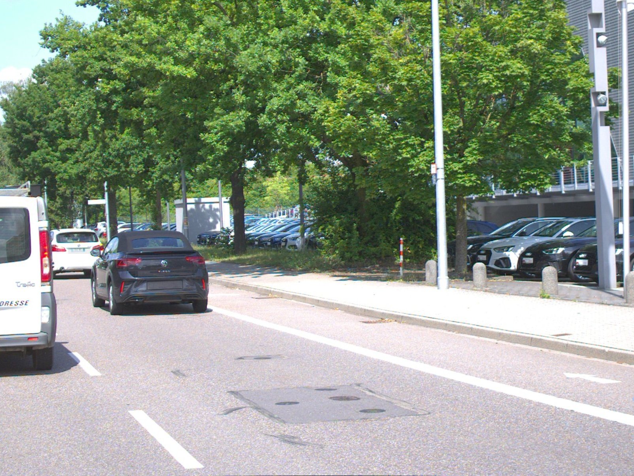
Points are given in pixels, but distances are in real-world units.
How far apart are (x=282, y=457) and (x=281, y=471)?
0.53 m

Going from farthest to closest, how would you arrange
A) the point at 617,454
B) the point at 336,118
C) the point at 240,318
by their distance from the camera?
the point at 336,118
the point at 240,318
the point at 617,454

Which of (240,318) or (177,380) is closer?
(177,380)

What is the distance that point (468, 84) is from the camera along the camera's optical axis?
28.4 m

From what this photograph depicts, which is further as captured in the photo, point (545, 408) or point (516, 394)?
point (516, 394)

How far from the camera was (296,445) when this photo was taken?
958 centimetres

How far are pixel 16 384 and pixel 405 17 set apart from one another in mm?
20725

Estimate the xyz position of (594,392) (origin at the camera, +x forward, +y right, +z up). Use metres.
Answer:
(12.24, 2.51, -1.38)

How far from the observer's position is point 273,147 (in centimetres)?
4006

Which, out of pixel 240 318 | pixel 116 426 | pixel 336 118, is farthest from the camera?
pixel 336 118

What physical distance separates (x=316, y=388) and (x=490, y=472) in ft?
16.0

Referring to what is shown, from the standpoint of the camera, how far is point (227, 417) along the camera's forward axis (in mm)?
11169

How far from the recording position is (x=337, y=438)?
32.7 ft

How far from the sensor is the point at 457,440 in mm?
9553

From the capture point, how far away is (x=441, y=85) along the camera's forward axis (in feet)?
97.9

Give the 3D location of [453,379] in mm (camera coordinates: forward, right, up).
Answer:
(13530, 1357, -1399)

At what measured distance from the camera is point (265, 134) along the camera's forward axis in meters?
39.5

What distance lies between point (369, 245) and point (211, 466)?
28931mm

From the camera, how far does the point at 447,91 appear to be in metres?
25.8

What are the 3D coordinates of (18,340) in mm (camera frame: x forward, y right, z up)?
(14005, -3081, -1048)

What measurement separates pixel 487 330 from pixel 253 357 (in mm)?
3636

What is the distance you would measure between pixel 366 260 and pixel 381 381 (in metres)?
23.9

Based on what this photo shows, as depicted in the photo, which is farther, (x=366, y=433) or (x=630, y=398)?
(x=630, y=398)
